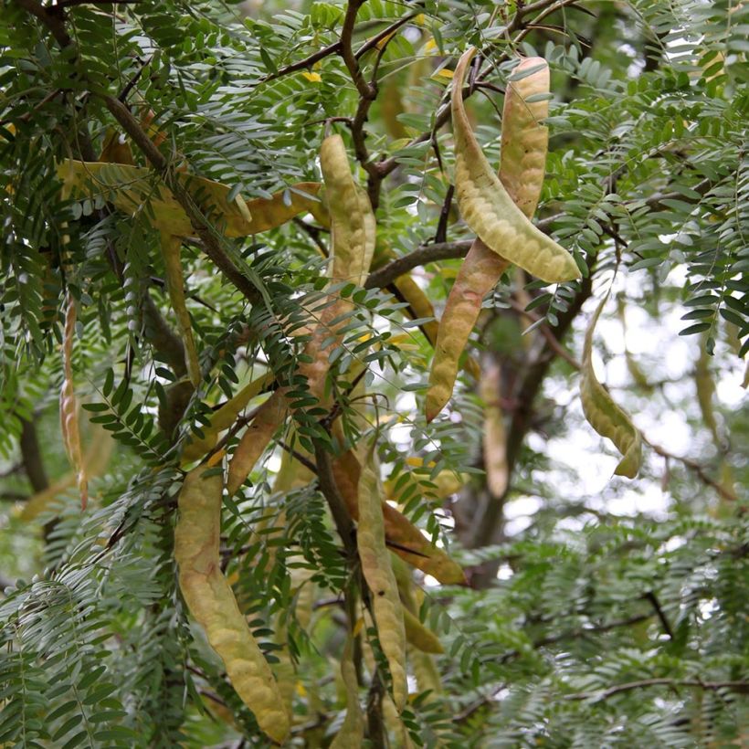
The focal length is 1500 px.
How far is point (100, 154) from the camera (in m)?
0.787
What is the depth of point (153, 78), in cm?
76.8
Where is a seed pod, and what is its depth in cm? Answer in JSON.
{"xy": [479, 255], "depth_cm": 75.2}
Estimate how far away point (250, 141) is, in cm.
77.3
